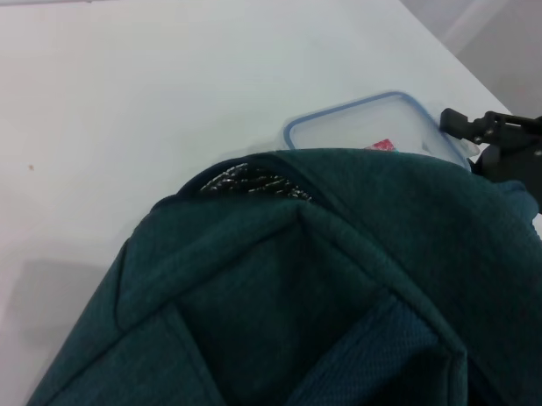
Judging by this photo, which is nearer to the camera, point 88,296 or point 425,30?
point 88,296

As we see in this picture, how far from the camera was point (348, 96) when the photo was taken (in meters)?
0.537

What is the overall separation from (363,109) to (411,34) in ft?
0.801

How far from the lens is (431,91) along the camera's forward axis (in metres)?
0.644

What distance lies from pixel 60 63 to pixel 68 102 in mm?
34

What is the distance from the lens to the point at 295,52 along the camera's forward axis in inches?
21.03

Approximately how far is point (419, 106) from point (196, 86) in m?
0.291

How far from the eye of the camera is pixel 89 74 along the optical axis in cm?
36.9

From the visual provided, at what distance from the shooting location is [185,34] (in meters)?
0.455

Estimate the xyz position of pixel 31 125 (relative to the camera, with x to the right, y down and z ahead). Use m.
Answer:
(-0.142, -0.046, 0.319)

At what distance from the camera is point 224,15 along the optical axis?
506 mm

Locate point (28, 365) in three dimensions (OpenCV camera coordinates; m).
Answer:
(-0.108, 0.073, 0.240)

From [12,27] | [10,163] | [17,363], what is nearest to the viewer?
[17,363]

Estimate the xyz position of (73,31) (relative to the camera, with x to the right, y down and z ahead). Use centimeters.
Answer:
(-14.2, -12.3, 38.6)

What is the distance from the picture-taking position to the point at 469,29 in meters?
1.305

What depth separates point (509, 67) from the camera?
137.3 centimetres

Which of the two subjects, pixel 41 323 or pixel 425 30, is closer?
pixel 41 323

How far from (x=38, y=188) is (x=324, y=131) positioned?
0.258 m

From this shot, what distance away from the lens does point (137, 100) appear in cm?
37.8

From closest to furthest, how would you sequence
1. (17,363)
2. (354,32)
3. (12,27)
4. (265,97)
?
(17,363) → (12,27) → (265,97) → (354,32)

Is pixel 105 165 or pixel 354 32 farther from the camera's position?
pixel 354 32

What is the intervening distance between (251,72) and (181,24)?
0.234 ft

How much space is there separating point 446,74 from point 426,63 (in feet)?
0.111
